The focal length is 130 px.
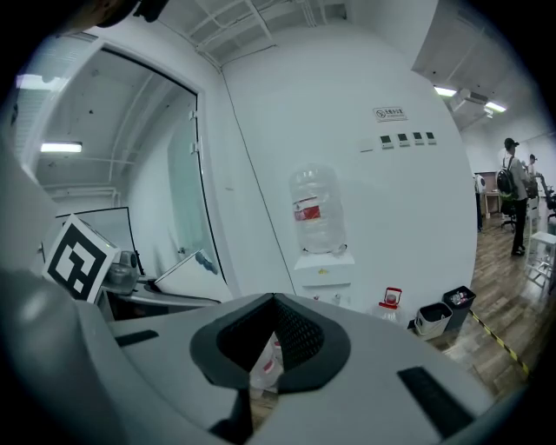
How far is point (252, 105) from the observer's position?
858 millimetres

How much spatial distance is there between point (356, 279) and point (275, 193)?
70.4cm

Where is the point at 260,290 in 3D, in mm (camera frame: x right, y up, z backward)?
(-147, -555, -1021)

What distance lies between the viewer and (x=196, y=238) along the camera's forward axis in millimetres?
923

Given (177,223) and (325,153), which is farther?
(177,223)

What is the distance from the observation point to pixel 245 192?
0.959 meters

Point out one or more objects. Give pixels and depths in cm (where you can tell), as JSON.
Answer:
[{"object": "wall sign", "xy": [392, 114]}, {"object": "red label", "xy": [306, 212], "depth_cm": 62.1}]

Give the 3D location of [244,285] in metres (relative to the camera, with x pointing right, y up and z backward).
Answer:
(-0.245, -0.452, -0.901)

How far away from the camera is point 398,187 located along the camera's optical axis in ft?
2.089

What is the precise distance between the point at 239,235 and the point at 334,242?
0.663 metres

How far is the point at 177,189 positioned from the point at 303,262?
127.5 centimetres

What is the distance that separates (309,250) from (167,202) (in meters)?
1.651

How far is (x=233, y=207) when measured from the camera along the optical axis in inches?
37.33

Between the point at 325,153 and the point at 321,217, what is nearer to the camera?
the point at 321,217

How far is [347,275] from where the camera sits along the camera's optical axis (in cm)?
54.5

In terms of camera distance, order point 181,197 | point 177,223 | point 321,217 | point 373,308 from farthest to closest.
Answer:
point 177,223 > point 181,197 > point 373,308 > point 321,217

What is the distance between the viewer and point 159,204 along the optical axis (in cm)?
140.3

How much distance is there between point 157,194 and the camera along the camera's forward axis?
1.414m
